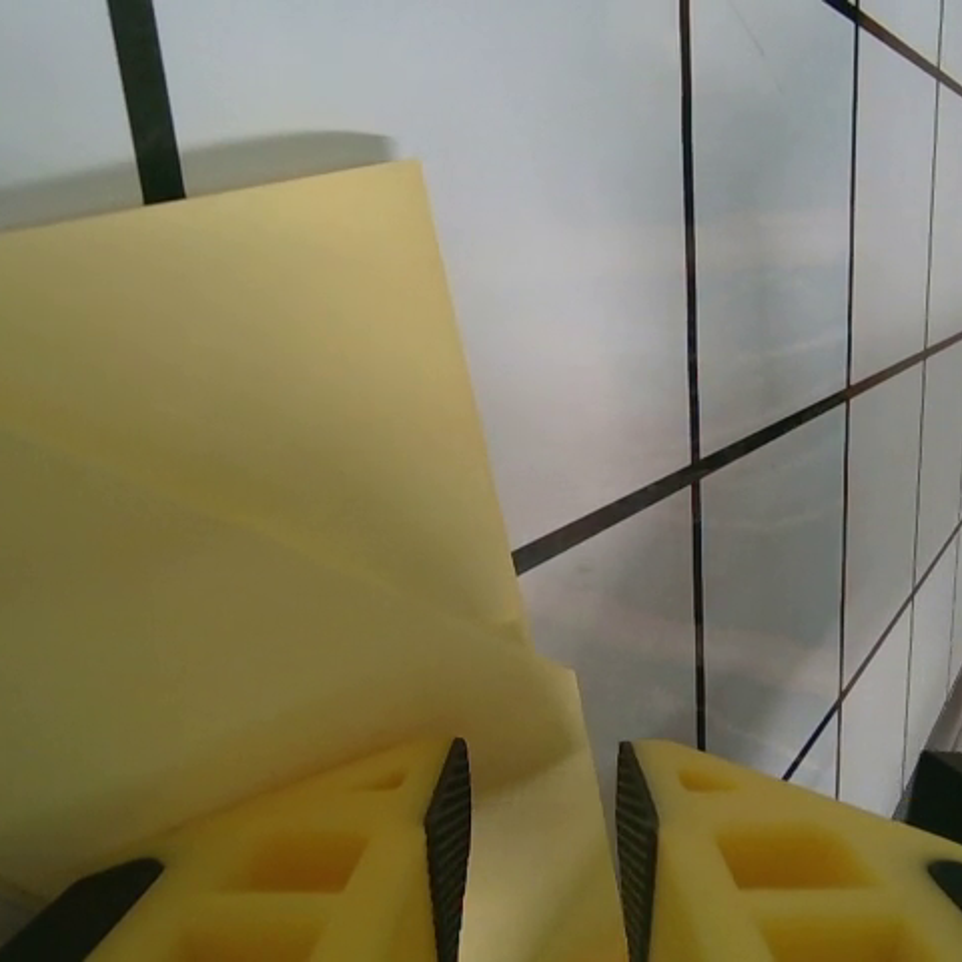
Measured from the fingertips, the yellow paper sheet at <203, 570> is 46 millimeters away.
